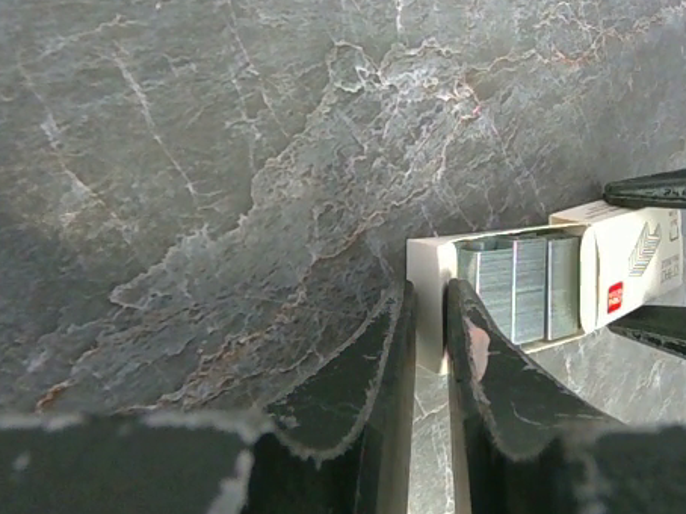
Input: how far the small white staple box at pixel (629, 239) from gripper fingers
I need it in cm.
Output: about 7.0 cm
